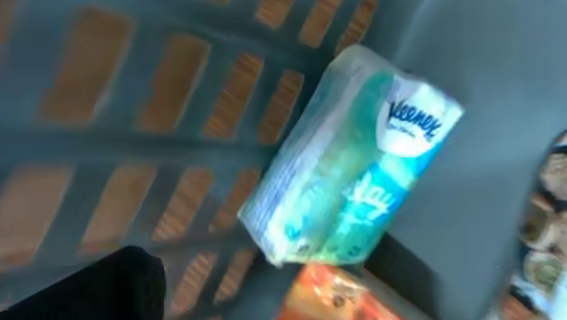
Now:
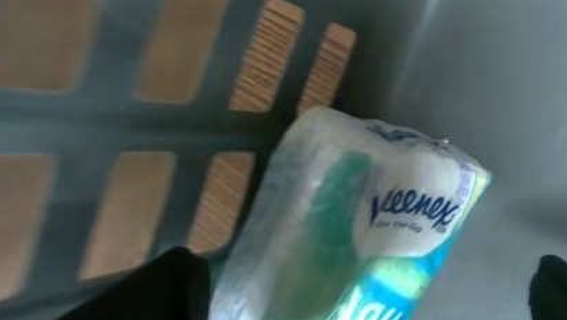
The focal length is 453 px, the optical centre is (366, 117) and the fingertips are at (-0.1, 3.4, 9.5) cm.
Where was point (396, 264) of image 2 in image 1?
[396, 159]
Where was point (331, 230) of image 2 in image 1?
[364, 120]
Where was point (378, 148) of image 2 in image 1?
[398, 72]
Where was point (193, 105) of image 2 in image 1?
[280, 30]
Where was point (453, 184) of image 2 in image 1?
[440, 108]
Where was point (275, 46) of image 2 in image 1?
[329, 6]
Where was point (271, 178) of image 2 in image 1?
[322, 88]
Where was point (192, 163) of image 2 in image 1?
[272, 71]
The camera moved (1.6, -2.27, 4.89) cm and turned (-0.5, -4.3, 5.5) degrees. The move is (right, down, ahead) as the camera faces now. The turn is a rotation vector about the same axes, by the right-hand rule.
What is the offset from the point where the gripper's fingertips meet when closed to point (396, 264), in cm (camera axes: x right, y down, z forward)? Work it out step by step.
Match in image 1: (396, 159)
Lens distortion: small
Without the rotation = (396, 159) rotated by (0.5, 4.3, -5.5) degrees = (434, 151)
Parallax in y = 151 - 264 = -113 px
Pixels from centre = 151 - 117 = 34 px
Depth = (focal length * move down - pixels from centre * move ahead) / parallax = (453 * (-2.27) - 34 * 4.89) / (-113) = (-1028.31 - 166.26) / (-113) = -1194.57 / (-113) = 10.6 cm
Right of the camera = (x - centre x) * depth / focal length = (396 - 366) * 10.6 / 453 = 0.7 cm
Down from the camera = (y - centre y) * depth / focal length = (264 - 117) * 10.6 / 453 = 3.4 cm
Offset = (right, down, depth) - fingertips = (0.7, 3.4, 10.6) - (-0.1, 3.4, 9.5) = (0.8, 0.0, 1.1) cm
Between the fingers? maybe
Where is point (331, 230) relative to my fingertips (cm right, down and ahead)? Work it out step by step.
Match in image 1: (364, 120)
Lens distortion: small
Without the rotation = (364, 120) rotated by (0.5, 4.3, -5.5) degrees = (398, 115)
Parallax in y = 115 - 230 = -115 px
Pixels from centre = 115 - 117 = -2 px
Depth = (focal length * move down - pixels from centre * move ahead) / parallax = (453 * (-2.27) - (-2) * 4.89) / (-115) = (-1028.31 - (-9.78)) / (-115) = -1018.53 / (-115) = 8.9 cm
Right of the camera = (x - centre x) * depth / focal length = (331 - 366) * 8.9 / 453 = -0.7 cm
Down from the camera = (y - centre y) * depth / focal length = (230 - 117) * 8.9 / 453 = 2.2 cm
Offset = (right, down, depth) - fingertips = (-0.7, 2.2, 8.9) - (-0.1, 3.4, 9.5) = (-0.6, -1.2, -0.6) cm
Between the fingers? maybe
